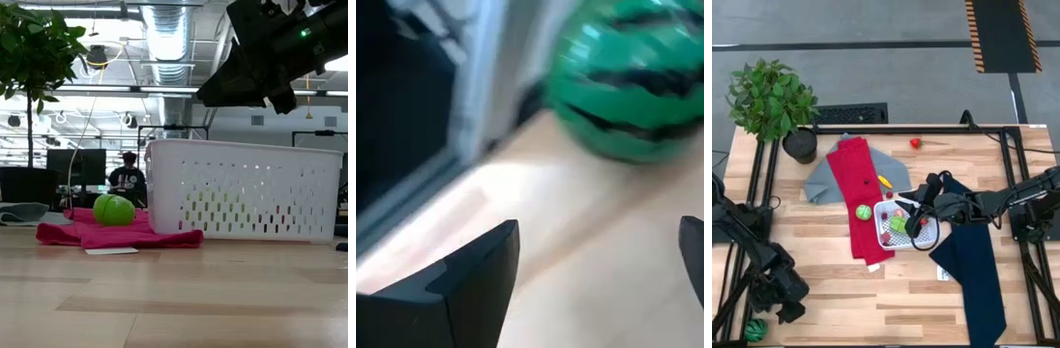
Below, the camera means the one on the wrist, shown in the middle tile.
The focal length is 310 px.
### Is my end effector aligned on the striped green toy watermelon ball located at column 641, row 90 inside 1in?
no

